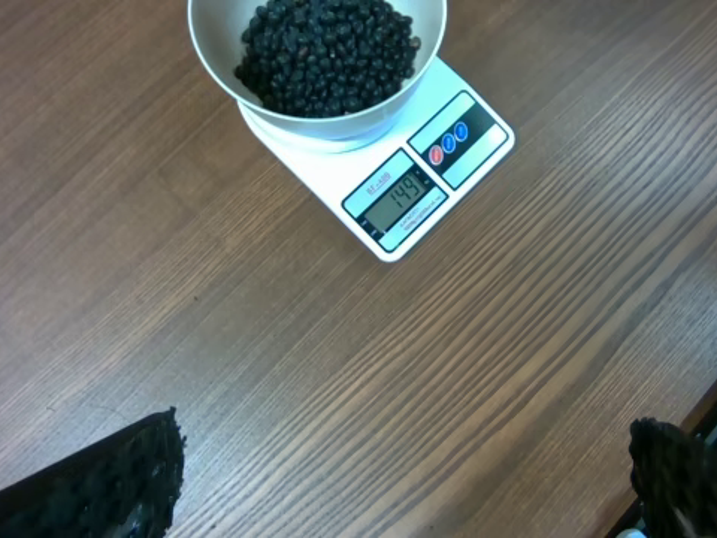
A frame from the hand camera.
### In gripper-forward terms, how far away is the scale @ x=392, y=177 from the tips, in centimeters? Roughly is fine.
Approximately 30cm

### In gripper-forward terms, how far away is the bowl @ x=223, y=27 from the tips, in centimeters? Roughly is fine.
Approximately 31cm

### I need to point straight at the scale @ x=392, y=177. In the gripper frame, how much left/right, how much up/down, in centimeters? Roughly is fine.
2cm left and 3cm down

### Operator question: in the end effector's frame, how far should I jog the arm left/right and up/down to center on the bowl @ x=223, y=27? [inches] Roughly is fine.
5in left and 3in up

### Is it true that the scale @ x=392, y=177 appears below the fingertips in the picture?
No

